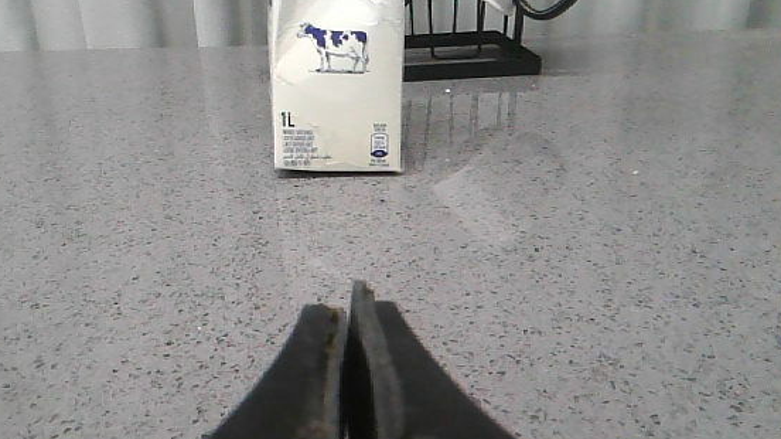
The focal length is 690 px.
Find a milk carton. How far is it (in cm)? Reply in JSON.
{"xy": [337, 26], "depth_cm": 37.2}
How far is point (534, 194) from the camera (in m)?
0.377
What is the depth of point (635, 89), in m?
0.556
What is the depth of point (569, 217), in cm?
35.1
